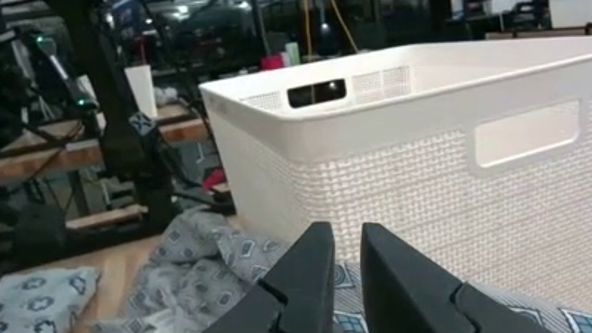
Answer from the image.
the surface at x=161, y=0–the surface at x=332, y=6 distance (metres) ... 1.63
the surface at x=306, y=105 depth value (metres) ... 0.62
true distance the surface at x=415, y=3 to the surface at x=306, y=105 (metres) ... 4.76
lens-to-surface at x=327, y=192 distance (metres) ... 0.25
